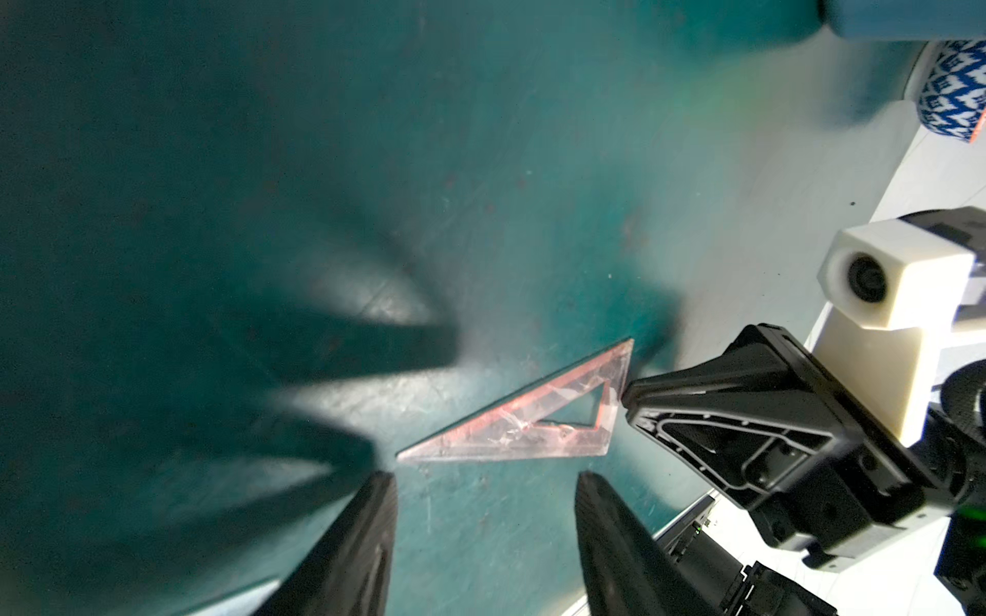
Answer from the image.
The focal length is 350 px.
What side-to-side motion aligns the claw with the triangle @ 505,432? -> 0.6 cm right
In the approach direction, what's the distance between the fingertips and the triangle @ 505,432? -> 3.3 cm
